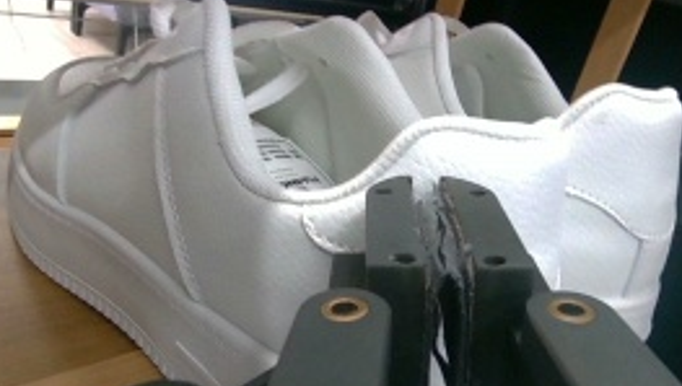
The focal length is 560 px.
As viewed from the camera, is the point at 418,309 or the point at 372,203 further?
the point at 372,203

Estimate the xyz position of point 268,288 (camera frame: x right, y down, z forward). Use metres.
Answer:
(-0.016, 0.022, 0.130)

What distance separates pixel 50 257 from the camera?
0.211 meters

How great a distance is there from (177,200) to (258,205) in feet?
0.132

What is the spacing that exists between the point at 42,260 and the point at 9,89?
5.560 ft

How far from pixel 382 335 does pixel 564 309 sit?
26 millimetres

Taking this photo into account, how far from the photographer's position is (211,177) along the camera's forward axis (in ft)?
0.492

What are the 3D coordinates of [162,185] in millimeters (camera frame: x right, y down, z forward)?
(-50, -2, 163)

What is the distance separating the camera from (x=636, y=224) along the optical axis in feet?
0.497

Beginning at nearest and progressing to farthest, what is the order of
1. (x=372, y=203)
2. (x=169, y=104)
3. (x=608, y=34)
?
(x=372, y=203)
(x=169, y=104)
(x=608, y=34)

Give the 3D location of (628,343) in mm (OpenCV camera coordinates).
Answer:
(35, 18, 64)

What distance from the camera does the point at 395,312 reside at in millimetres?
84

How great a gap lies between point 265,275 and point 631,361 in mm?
85

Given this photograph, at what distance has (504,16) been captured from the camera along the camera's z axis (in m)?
1.374

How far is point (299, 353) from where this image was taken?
0.221 ft

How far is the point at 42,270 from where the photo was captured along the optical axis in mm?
216

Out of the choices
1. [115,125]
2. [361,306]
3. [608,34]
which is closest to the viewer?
[361,306]

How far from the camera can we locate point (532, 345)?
0.229 ft

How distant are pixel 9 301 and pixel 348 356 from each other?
0.577 ft

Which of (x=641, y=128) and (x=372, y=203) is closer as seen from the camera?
(x=372, y=203)

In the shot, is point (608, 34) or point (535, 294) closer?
point (535, 294)

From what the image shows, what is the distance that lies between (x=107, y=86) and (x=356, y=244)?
0.117 meters

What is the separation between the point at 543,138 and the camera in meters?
0.126
